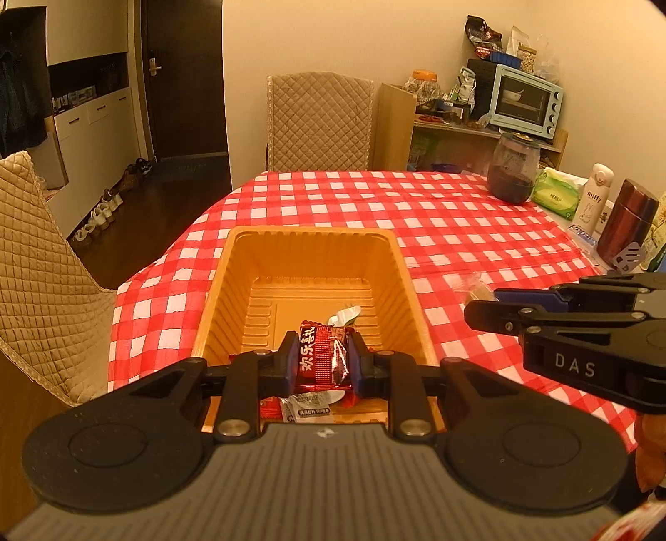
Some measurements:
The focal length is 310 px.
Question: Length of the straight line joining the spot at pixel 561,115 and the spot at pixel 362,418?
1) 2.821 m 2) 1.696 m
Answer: 2

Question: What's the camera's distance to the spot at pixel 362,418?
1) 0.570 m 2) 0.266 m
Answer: 2

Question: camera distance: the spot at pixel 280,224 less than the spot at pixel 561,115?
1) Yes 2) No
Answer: 1

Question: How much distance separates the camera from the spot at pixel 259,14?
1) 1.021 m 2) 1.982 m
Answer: 1

